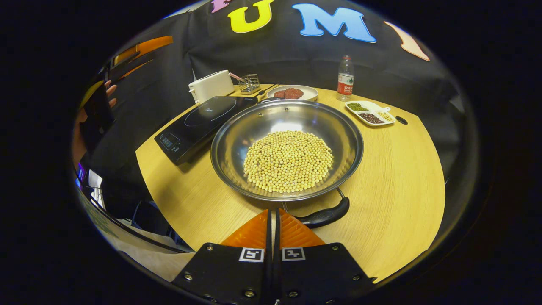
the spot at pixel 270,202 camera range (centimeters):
21
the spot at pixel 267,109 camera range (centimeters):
30
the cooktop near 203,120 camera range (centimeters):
36
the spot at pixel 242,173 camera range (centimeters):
24
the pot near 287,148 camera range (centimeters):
27
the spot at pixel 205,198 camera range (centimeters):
23
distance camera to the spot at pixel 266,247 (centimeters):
8
